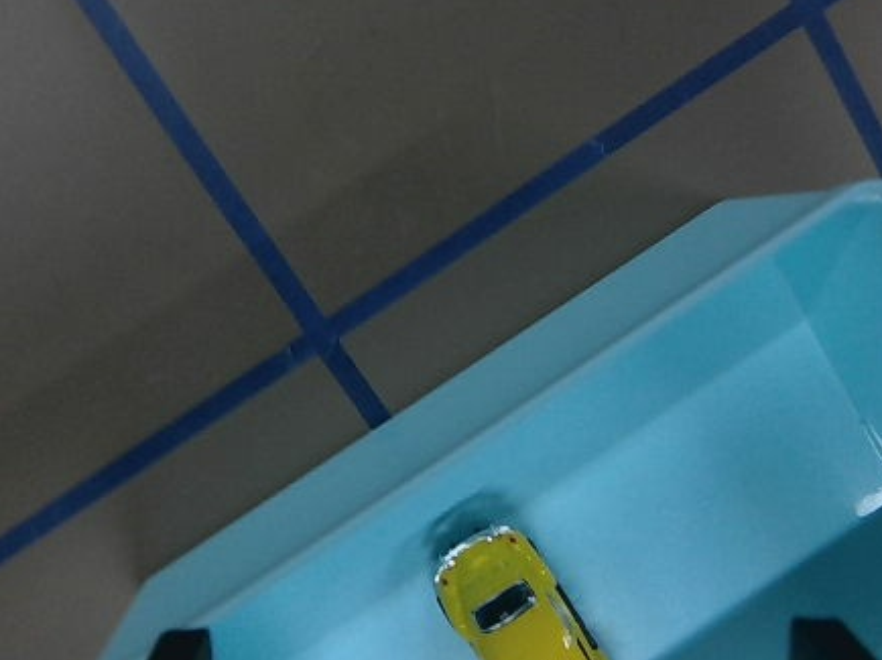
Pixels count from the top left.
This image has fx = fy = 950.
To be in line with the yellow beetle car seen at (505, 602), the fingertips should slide 20 millimeters right.
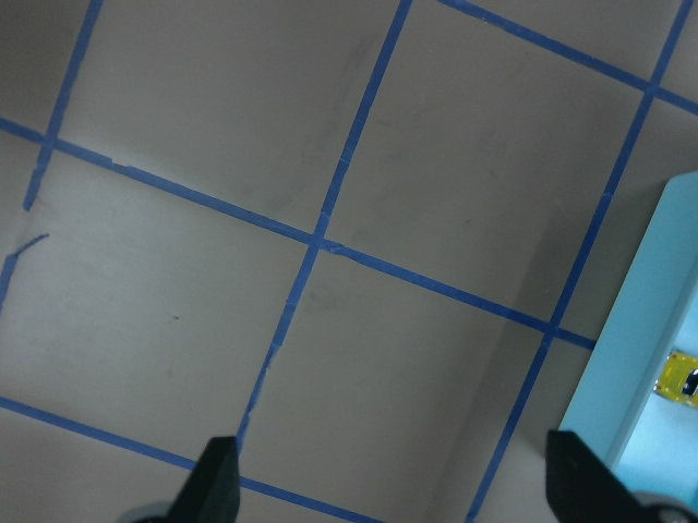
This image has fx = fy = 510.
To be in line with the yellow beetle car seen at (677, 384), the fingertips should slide 291 millimeters right.
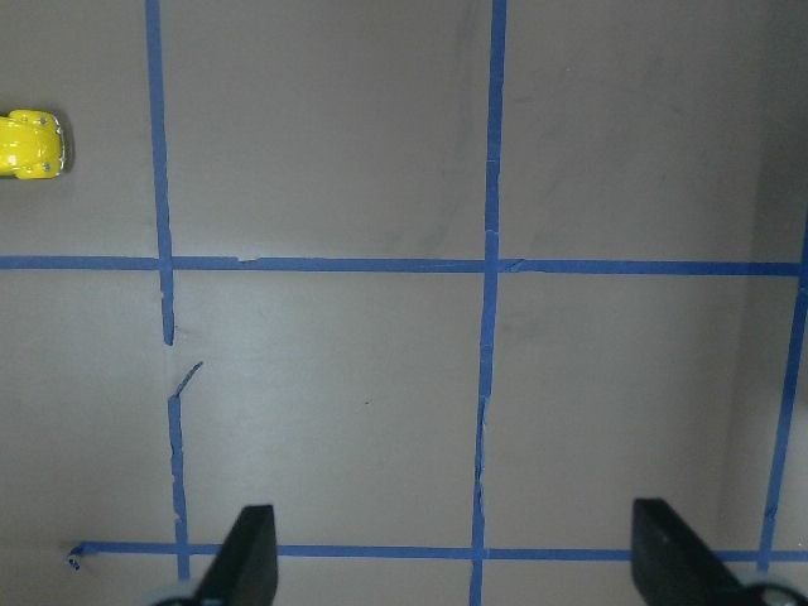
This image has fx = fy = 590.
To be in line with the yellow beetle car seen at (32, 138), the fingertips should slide 272 millimeters left.
